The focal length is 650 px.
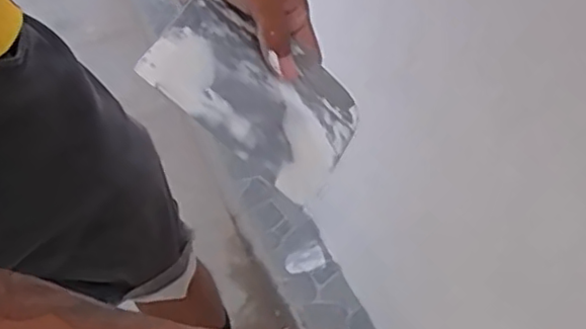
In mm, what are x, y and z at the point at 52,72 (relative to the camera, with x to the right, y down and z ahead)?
(-209, -80, 570)

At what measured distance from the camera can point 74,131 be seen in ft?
1.851

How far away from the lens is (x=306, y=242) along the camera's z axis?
1233 mm

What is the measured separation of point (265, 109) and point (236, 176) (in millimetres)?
909

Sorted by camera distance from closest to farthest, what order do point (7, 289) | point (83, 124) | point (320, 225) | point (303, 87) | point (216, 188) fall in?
point (7, 289), point (303, 87), point (83, 124), point (320, 225), point (216, 188)

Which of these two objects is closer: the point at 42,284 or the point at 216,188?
the point at 42,284

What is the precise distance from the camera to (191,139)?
1.407 metres

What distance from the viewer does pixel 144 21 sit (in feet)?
5.663

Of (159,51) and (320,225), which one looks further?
(320,225)

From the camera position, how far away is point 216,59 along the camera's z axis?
41.9 cm

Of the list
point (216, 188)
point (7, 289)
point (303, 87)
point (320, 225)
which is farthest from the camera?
point (216, 188)

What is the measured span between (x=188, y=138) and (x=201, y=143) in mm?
43

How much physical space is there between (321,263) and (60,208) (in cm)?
69.7

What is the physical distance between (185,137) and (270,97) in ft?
3.318

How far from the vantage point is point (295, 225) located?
1260mm

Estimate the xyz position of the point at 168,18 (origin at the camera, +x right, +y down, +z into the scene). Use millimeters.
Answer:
(-329, -386, 1732)

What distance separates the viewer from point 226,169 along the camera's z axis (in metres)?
1.343

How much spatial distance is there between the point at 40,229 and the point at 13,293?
0.687 feet

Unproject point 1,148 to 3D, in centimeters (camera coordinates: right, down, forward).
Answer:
(-24.1, -1.3, 54.3)

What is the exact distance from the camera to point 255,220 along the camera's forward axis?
1281mm

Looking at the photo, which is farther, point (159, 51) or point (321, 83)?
point (321, 83)

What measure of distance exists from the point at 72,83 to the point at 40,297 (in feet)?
0.845

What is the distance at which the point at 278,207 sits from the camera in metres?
1.282
